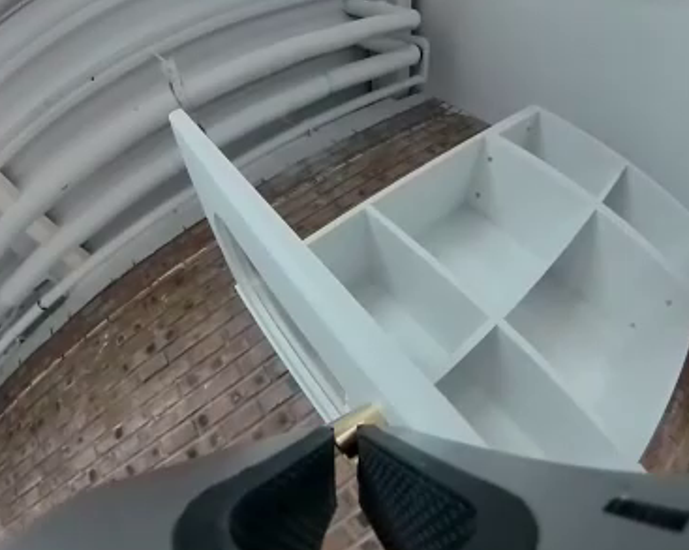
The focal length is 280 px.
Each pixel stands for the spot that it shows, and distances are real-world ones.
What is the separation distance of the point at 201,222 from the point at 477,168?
0.967 m

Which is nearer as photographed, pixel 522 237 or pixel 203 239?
pixel 522 237

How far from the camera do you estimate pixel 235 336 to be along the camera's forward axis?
2.477 feet

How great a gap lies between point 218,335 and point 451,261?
0.677 metres

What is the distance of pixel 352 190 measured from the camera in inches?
39.90

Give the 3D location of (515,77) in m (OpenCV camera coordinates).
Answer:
(0.721, -0.832, 0.956)

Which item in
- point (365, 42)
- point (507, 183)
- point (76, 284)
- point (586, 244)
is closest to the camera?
point (586, 244)

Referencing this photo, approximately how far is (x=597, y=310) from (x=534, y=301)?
0.647 ft

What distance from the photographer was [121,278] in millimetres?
920

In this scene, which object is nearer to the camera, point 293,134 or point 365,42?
point 293,134

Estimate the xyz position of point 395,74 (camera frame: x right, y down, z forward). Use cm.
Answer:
(24.4, -95.7, 118.0)

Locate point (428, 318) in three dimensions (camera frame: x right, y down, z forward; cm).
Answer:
(18.0, 9.2, 58.7)

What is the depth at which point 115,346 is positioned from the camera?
77.1 cm

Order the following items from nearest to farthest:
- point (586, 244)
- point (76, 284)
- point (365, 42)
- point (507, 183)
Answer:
1. point (586, 244)
2. point (507, 183)
3. point (76, 284)
4. point (365, 42)

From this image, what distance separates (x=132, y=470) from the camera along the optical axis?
56.6cm

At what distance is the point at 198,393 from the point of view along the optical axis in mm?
677

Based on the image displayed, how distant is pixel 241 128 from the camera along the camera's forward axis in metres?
0.838

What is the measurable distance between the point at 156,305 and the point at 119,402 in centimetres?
33.4

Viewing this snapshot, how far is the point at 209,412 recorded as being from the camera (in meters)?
0.649

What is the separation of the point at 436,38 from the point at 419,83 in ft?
0.884

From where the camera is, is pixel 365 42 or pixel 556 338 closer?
pixel 556 338

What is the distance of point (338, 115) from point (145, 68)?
786 millimetres

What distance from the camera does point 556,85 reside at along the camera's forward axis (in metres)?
0.840
